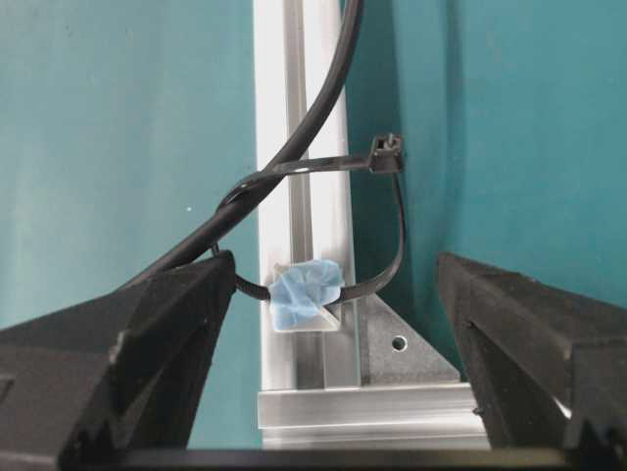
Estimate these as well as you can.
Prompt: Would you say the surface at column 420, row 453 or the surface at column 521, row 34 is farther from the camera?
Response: The surface at column 521, row 34 is deeper.

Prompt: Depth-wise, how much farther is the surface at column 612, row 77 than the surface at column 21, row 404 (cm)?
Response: The surface at column 612, row 77 is farther by 15.9 cm.

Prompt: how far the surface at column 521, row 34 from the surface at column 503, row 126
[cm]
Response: That's roughly 3.7 cm.

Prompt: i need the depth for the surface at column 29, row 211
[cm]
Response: It's 23.1 cm away.

